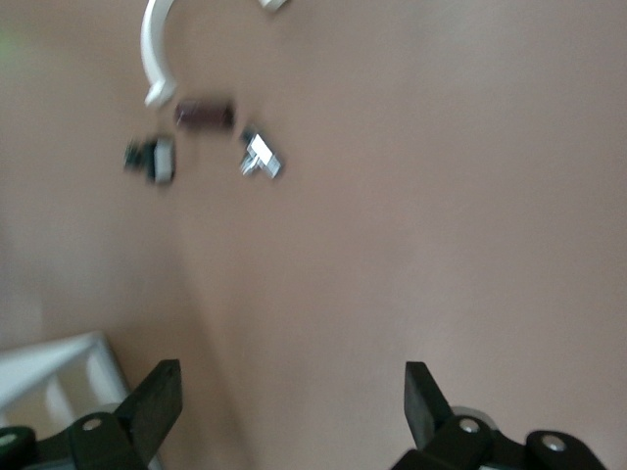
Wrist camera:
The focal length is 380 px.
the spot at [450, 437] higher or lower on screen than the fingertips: Lower.
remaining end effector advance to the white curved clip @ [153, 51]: 28.3 cm.
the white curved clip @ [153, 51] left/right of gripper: Left.
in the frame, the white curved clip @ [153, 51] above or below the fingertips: Above.
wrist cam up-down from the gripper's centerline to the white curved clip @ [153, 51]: 25.0 cm up.
